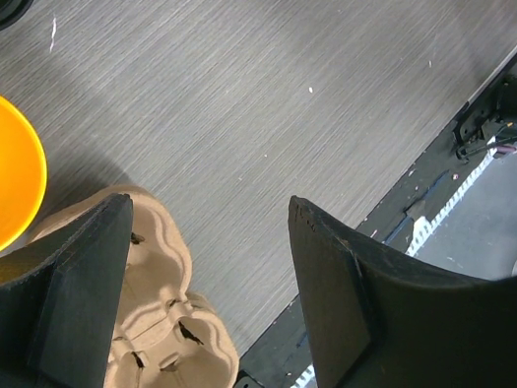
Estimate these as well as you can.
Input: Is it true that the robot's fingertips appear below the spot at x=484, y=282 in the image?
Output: no
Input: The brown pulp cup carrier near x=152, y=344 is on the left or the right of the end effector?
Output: left
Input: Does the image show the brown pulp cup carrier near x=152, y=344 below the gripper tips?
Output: yes
